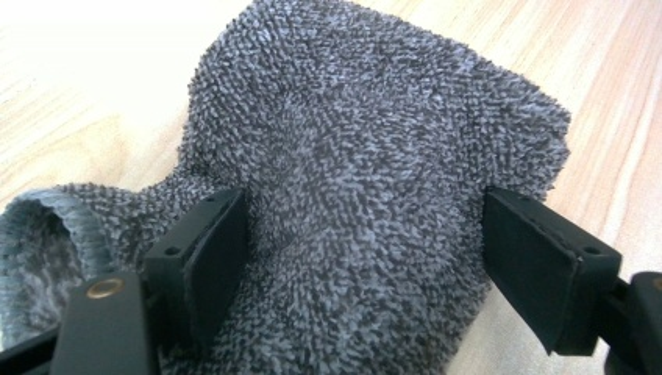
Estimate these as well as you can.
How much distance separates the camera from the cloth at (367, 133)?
about 77 millimetres
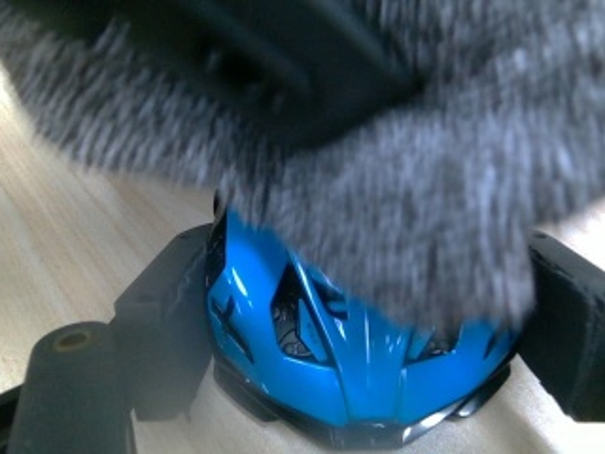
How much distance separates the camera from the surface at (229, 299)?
about 74 millimetres
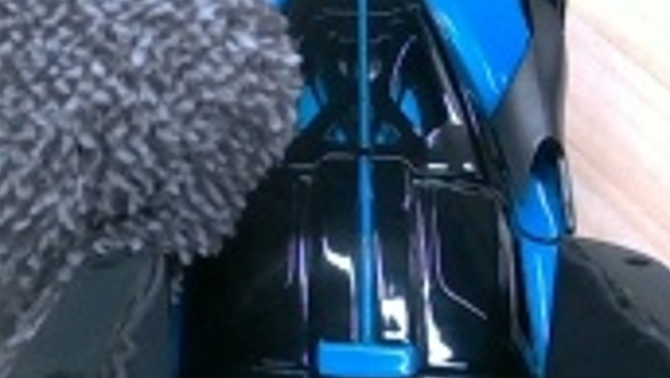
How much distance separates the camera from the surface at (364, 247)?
about 93 millimetres
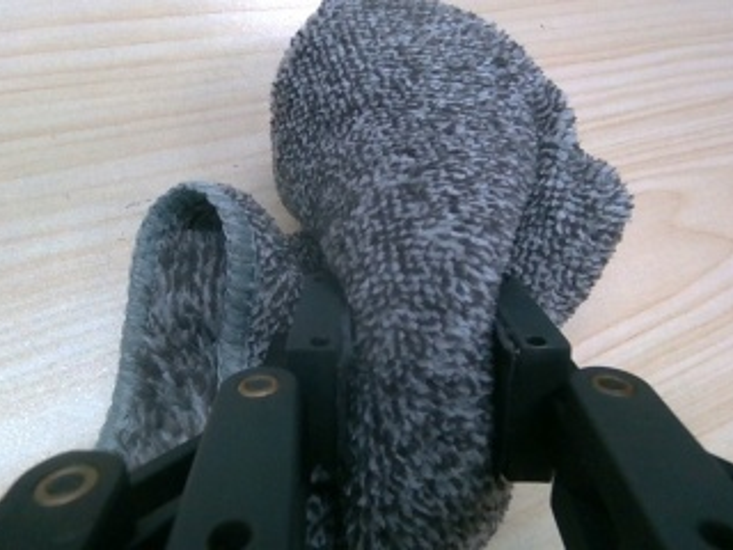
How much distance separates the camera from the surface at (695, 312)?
about 158 millimetres
